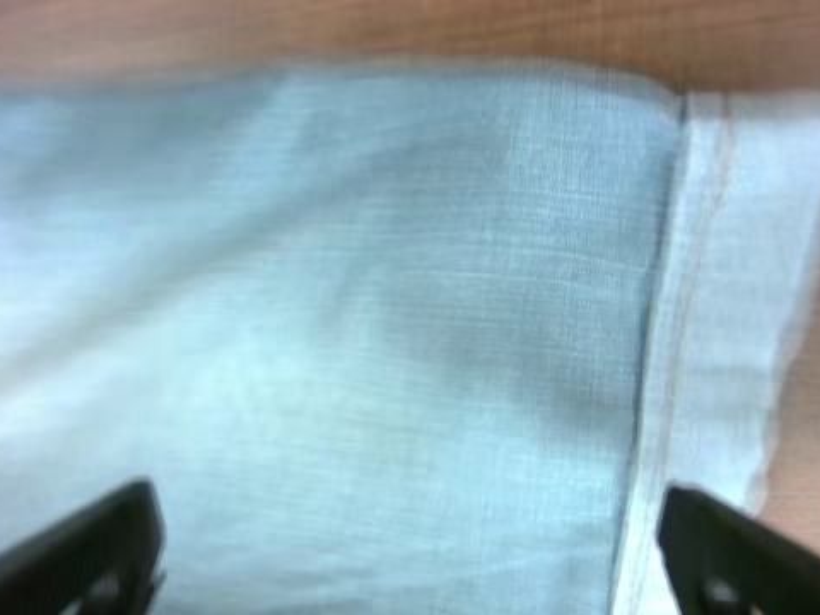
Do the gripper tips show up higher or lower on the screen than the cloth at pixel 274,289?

lower

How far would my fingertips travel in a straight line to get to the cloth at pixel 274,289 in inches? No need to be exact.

~4 inches

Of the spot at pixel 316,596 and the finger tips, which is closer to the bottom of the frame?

the spot at pixel 316,596

